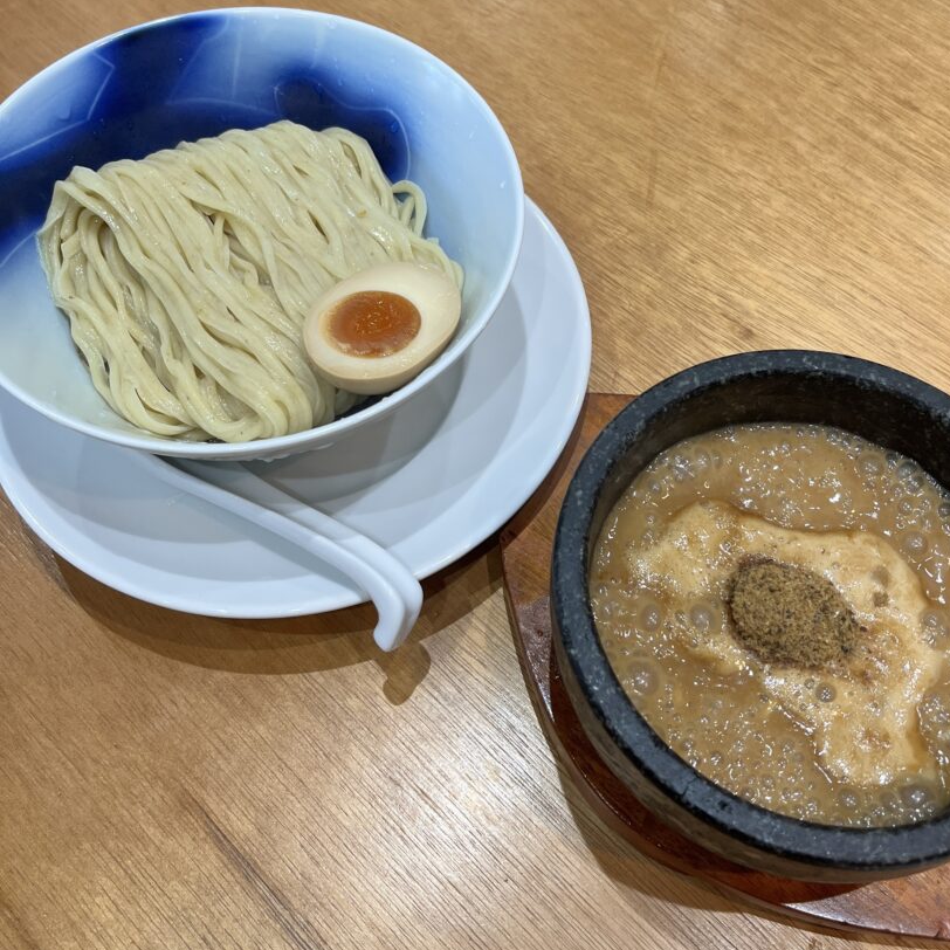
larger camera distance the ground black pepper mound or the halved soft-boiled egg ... the halved soft-boiled egg
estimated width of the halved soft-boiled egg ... 4.0 centimeters
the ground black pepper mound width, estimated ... 4.0 centimeters
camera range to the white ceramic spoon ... 44.3 centimeters
